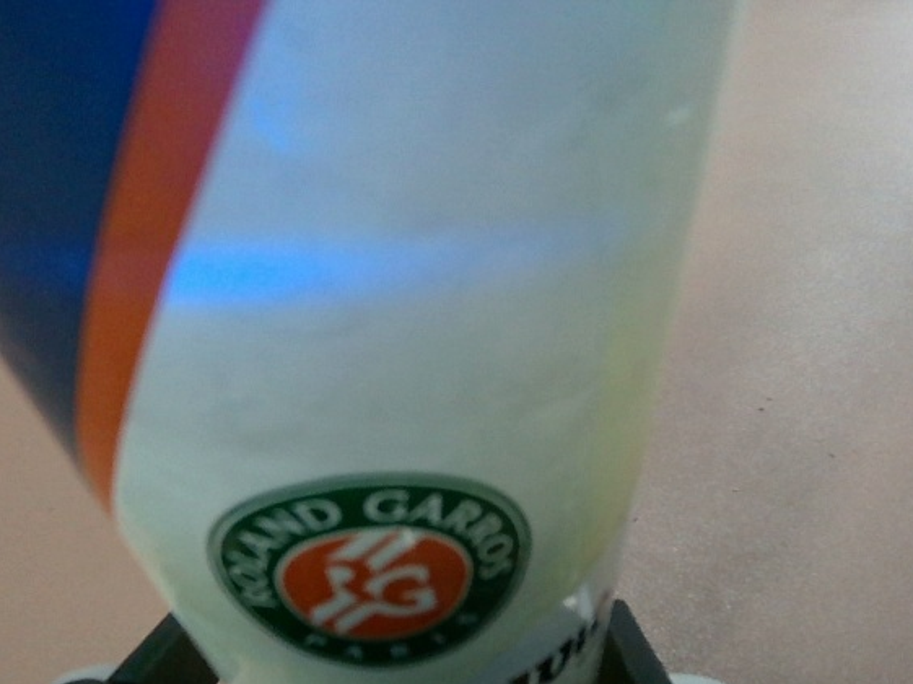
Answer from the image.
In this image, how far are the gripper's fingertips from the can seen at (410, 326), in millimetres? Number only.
120
